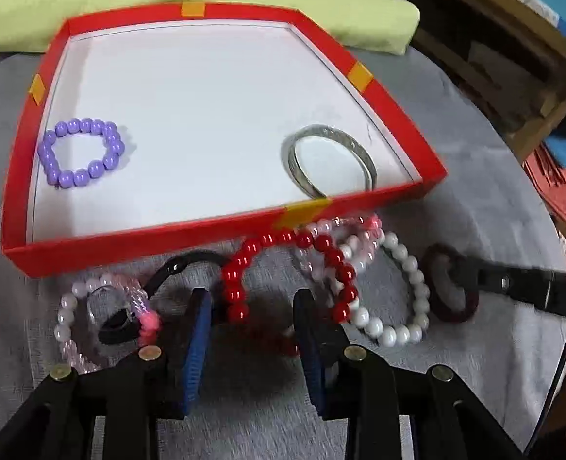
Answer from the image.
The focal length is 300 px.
Looking at this photo, is the surface at (x=239, y=386) or the surface at (x=437, y=360) farther from where the picture was taken? Tell me briefly.
That's the surface at (x=437, y=360).
what is distance between the surface at (x=70, y=351) and the surface at (x=437, y=360)
Tell me briefly.
Estimated: 18.3cm.
From the viewpoint of this shot, is the surface at (x=312, y=155) under 10cm away? (yes/no)
No
Quick check: how far is the surface at (x=312, y=155) from the surface at (x=239, y=386)? Tell me briefly.
Roughly 14.3cm in a straight line.
Give an estimate of the distance between the surface at (x=17, y=347) and the surface at (x=294, y=445). Tell me briefly.
I'd say 12.9cm.
